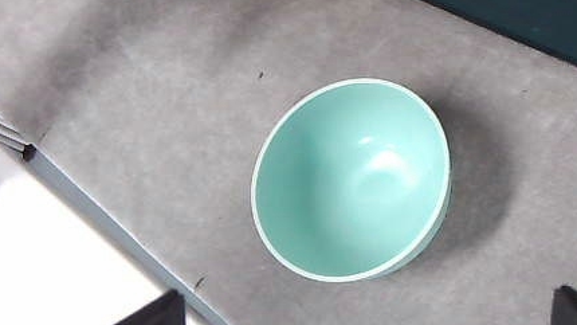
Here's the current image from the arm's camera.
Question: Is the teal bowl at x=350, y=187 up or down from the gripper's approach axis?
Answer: Down.

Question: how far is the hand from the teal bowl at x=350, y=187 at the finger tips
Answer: Around 270 mm.

